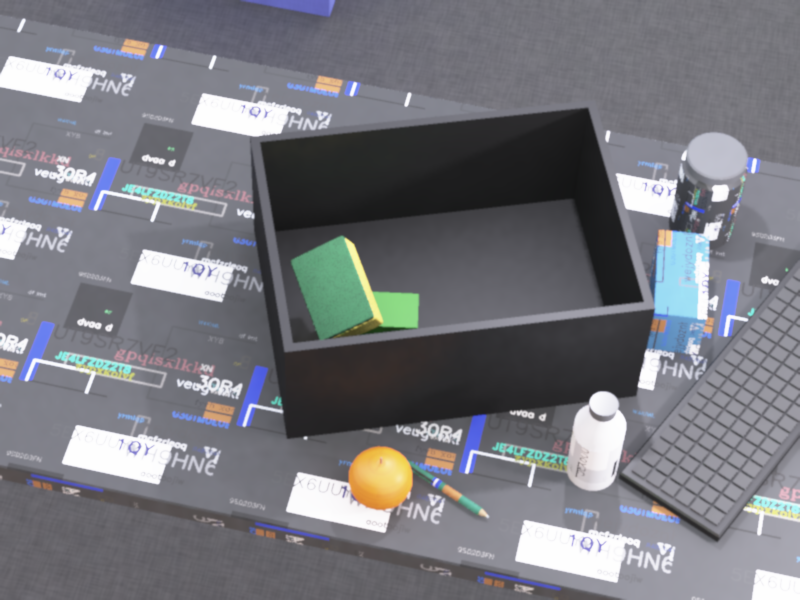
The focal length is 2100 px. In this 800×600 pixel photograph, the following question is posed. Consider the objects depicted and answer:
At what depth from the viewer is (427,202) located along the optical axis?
8.232 ft

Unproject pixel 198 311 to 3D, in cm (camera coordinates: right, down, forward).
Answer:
(-23.4, 1.3, 243.8)

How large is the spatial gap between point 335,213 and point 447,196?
135 millimetres

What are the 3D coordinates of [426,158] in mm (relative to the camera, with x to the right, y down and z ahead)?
(31, -164, 2442)

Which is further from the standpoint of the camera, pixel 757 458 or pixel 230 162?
pixel 230 162

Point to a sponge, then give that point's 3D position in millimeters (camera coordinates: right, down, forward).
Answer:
[336, 290], at (-70, -10, 2320)

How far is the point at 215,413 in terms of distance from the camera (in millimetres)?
2355

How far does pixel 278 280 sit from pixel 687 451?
49.1 centimetres

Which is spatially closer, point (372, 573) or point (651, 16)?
point (372, 573)

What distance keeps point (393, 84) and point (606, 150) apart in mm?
1530

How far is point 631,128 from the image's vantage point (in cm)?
382.4

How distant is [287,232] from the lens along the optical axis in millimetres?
2506

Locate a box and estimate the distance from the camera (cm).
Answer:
(679, 291), 238.6 cm

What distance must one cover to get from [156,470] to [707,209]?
70.3 cm

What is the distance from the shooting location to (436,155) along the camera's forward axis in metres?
2.44

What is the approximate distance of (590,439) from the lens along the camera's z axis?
223.6 cm

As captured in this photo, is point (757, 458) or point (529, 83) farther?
point (529, 83)

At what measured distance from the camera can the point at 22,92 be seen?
103.48 inches

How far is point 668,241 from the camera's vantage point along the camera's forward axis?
242.8 cm
